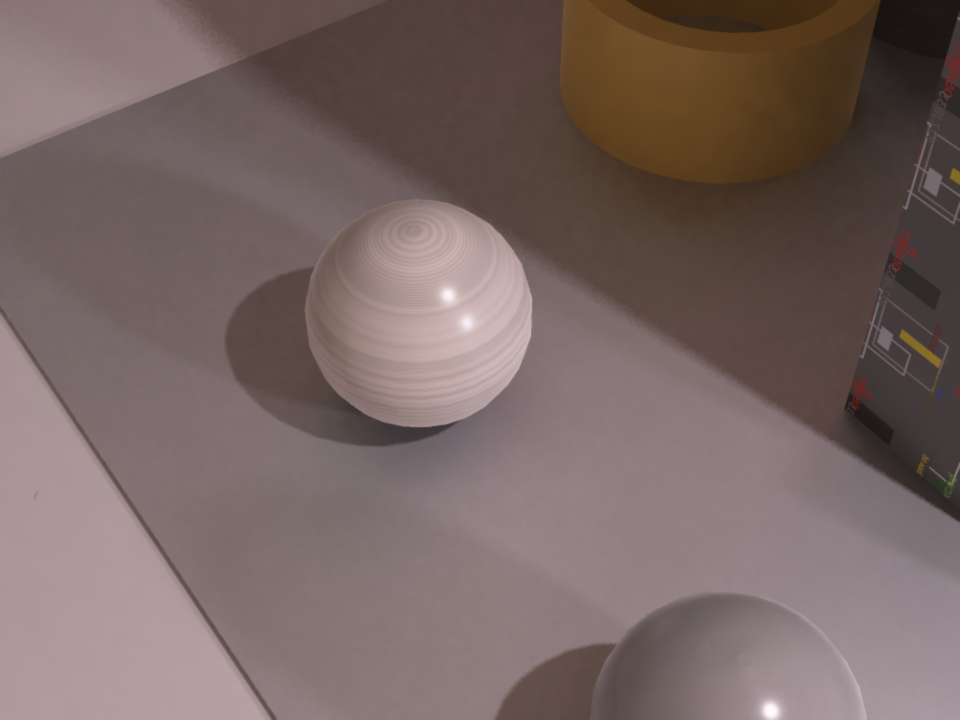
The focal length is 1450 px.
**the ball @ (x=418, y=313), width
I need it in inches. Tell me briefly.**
Approximately 2.2 inches.

